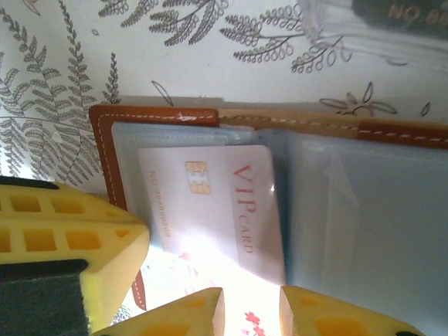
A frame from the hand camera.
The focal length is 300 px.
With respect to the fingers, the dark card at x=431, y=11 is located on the right.
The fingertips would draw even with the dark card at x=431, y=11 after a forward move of 0.8 centimeters.
